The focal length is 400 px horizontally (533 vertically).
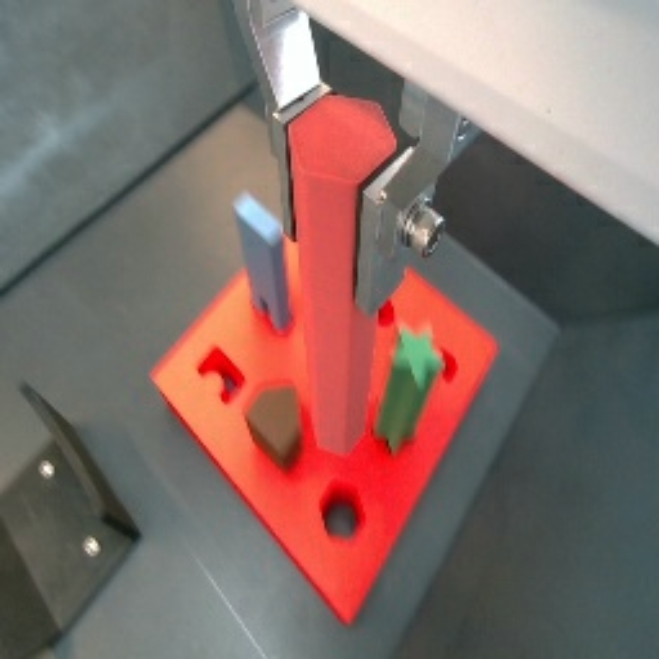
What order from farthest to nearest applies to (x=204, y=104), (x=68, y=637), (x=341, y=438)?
(x=204, y=104) → (x=68, y=637) → (x=341, y=438)

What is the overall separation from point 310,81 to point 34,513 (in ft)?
1.278

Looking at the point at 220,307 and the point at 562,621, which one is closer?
the point at 562,621

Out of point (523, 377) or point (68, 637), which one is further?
point (523, 377)

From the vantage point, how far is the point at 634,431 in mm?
310

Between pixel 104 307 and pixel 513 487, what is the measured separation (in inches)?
17.44

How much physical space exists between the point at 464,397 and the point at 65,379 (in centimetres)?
40.0

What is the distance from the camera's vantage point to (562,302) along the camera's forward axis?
0.430m

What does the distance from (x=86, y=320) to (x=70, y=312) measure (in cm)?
2.1

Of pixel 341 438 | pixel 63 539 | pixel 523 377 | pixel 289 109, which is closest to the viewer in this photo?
pixel 289 109

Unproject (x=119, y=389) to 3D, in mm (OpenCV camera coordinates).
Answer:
(-209, 47, 413)

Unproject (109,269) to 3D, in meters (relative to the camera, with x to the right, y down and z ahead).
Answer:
(-0.252, -0.054, 0.472)

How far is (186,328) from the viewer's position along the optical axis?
1.449 ft

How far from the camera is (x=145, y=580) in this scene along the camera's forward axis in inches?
13.53

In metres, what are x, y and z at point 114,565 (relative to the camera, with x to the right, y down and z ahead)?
(-0.178, 0.152, 0.342)

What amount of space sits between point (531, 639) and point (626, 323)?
0.250m

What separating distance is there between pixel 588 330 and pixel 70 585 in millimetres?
519

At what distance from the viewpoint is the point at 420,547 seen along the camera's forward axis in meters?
0.356

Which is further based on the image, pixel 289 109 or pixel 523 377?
pixel 523 377

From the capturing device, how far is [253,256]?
0.330 meters

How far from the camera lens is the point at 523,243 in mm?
429

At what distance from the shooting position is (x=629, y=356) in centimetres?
35.5

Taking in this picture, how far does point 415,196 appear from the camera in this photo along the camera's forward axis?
4.06 inches
